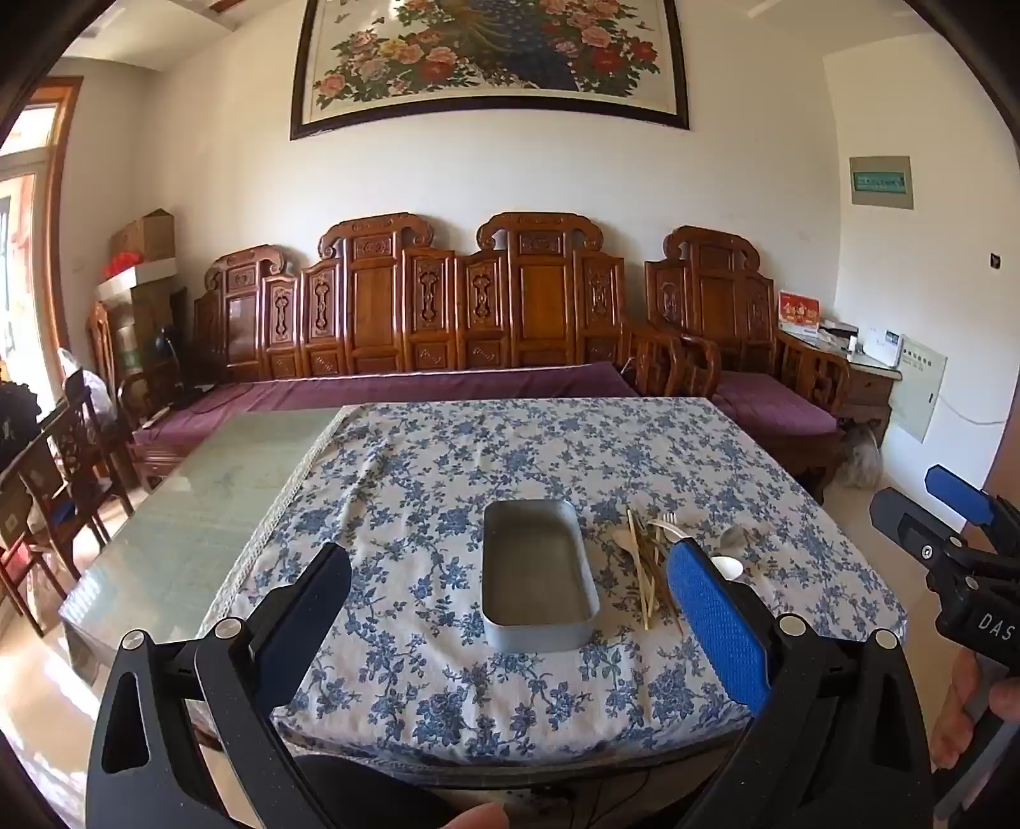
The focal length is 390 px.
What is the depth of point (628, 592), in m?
0.45
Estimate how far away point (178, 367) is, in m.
1.33
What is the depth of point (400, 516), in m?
0.59
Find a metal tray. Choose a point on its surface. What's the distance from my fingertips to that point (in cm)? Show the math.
Where the fingertips would meet: at (508, 536), depth ≈ 13.1 cm
Metal tray: at (540, 597), depth ≈ 44.7 cm
Ahead = object depth − fingertip depth = 44.7 − 13.1 = 31.6 cm
Right of the fingertips ≈ 3.7 cm
Down from the fingertips ≈ 16.3 cm
Distance = √(ahead² + right² + down²) = √(31.6² + 3.7² + 16.3²) = 35.7 cm
